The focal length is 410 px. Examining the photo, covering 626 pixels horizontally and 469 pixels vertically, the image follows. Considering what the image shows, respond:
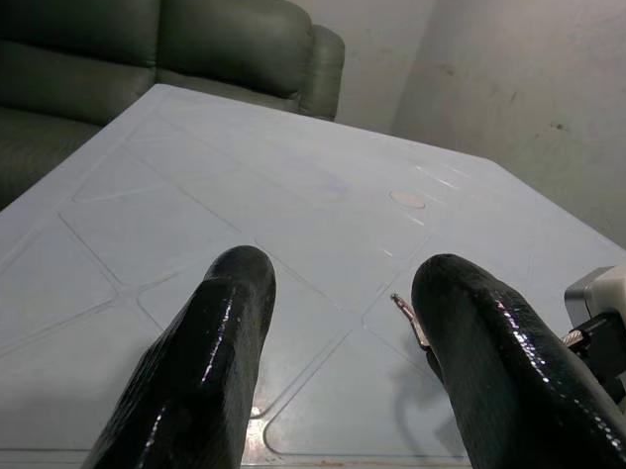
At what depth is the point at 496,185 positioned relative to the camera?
742 millimetres

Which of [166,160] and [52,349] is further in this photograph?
[166,160]

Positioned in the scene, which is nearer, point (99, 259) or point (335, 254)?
point (99, 259)

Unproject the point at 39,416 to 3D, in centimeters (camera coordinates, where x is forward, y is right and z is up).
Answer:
(16.3, -11.0, -7.3)

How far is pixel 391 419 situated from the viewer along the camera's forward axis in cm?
20.8

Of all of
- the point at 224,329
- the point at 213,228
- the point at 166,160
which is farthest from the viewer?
the point at 166,160

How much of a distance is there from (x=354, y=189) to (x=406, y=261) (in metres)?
0.172

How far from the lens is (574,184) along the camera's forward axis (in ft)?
3.169

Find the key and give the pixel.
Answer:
[411, 320]

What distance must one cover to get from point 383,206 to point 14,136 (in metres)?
1.057

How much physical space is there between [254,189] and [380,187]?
7.77 inches

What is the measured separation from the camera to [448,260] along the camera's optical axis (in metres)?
0.093

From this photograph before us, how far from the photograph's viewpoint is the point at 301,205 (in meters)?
0.427

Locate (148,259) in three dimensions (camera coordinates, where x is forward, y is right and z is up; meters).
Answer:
(0.273, -0.112, -0.017)

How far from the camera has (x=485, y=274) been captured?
84 mm

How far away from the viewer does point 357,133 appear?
0.835 m

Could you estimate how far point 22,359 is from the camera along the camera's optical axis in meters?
0.183

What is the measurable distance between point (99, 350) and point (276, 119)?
0.634 m
